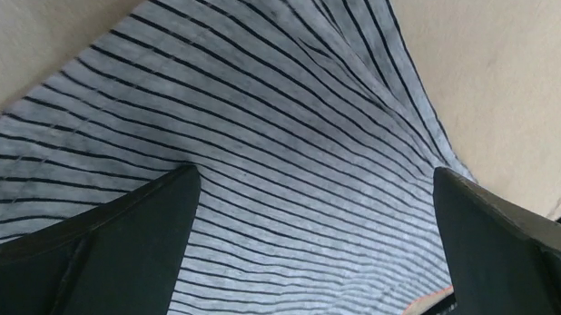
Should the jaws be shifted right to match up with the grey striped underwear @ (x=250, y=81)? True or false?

false

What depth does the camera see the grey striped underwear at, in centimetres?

about 13.5 cm

